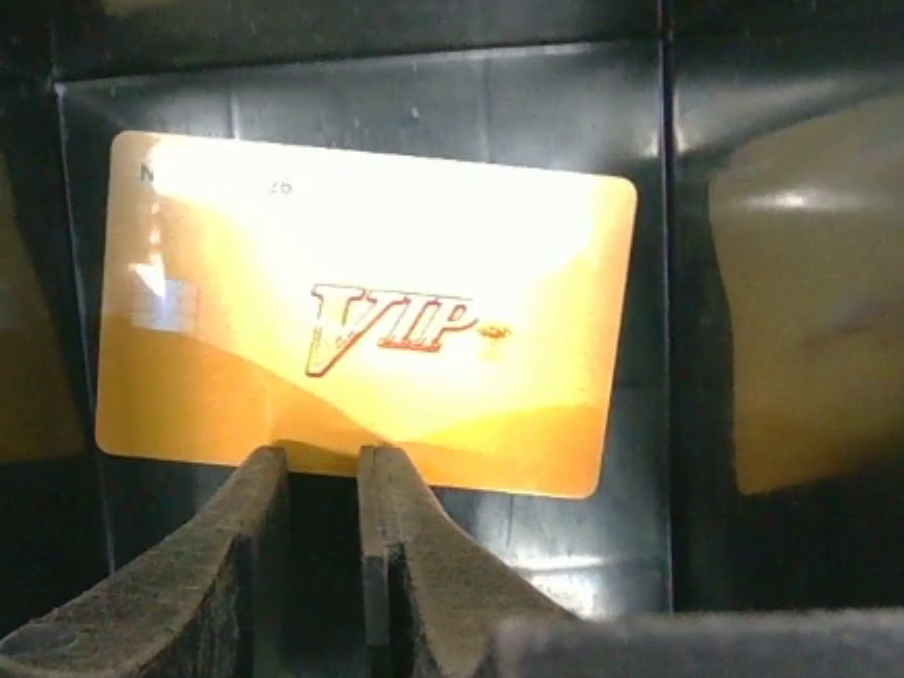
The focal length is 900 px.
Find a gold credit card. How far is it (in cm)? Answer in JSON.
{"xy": [363, 299], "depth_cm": 14.7}
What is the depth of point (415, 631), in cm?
7.6
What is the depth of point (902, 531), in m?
0.093
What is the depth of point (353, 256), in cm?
14.6
